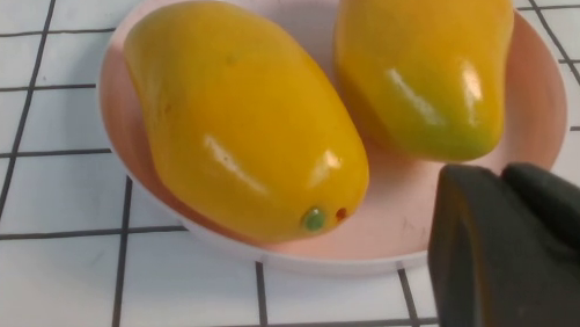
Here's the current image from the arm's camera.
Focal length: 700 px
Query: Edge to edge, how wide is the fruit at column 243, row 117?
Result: 6.4 cm
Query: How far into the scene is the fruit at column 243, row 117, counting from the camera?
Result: 21.5 cm
